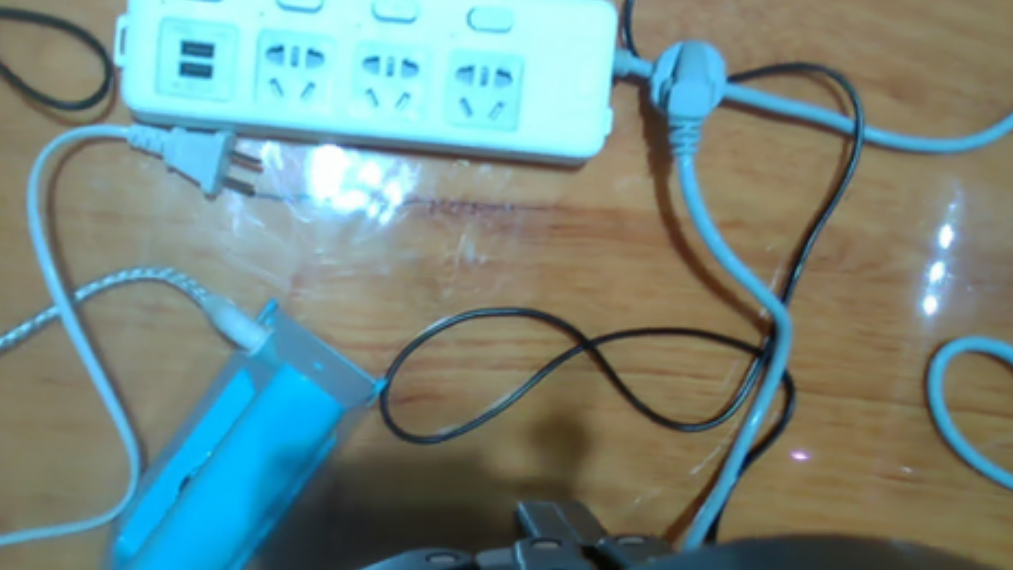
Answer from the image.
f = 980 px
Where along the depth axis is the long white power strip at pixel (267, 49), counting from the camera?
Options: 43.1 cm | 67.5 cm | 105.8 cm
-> 43.1 cm
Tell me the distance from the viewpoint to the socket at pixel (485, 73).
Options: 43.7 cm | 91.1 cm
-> 43.7 cm
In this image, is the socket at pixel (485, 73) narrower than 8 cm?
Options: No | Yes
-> Yes
